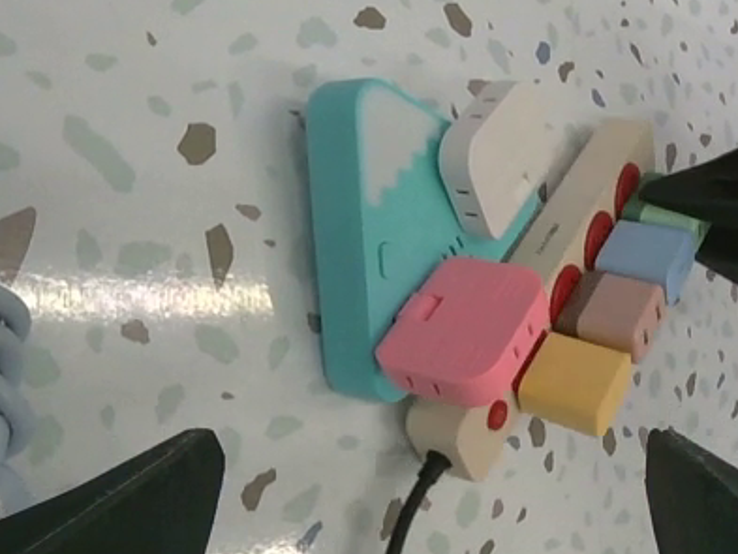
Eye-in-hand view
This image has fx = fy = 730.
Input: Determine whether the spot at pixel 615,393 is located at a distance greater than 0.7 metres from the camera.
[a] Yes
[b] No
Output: b
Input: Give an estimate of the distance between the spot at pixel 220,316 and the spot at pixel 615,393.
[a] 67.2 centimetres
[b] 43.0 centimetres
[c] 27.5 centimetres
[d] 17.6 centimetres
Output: d
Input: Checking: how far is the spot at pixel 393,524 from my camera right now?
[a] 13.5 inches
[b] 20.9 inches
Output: a
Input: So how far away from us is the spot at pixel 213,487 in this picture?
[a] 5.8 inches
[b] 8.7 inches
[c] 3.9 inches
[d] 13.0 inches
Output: a
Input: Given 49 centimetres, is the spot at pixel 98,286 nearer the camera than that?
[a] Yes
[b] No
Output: a
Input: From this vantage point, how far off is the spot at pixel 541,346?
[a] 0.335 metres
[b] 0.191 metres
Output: a
